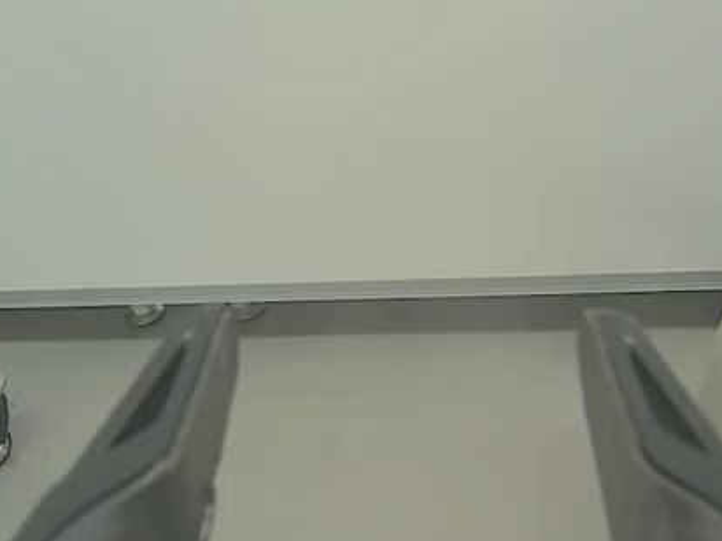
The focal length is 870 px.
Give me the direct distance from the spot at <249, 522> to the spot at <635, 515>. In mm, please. 616 millimeters
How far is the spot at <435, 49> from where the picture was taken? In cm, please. 62.8 centimeters
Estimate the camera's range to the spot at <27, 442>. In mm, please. 769 millimeters
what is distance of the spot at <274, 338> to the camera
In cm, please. 83.9 centimeters
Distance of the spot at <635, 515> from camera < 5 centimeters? no
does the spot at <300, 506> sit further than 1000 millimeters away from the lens no
